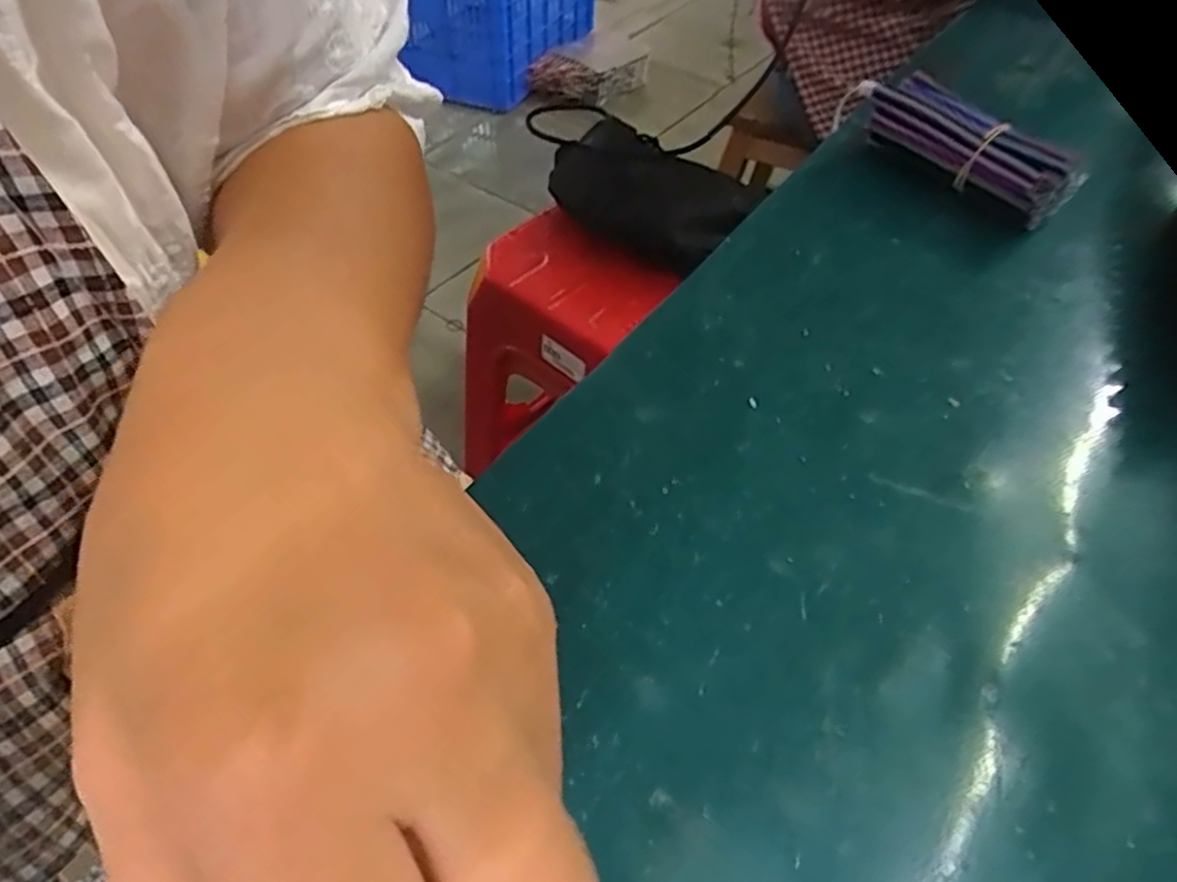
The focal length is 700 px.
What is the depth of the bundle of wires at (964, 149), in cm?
36.2
